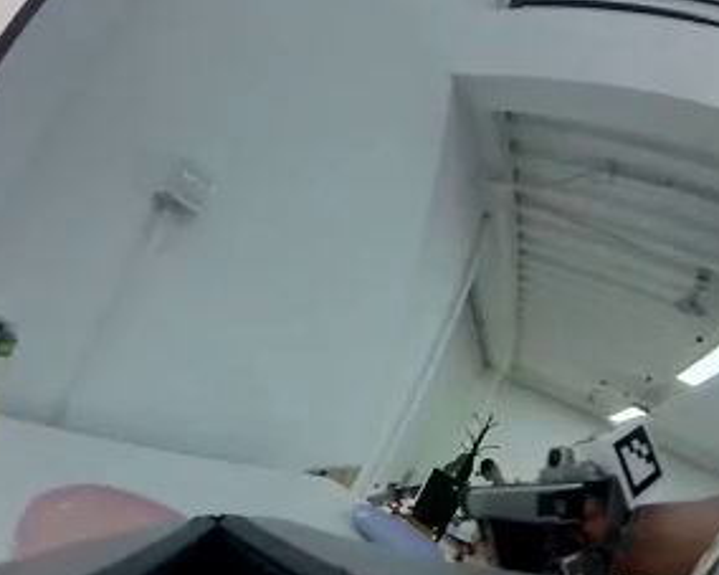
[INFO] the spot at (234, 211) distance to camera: 76 centimetres
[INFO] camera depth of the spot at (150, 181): 58 centimetres
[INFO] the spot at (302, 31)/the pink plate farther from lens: The spot at (302, 31)
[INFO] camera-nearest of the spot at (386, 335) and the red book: No red book visible
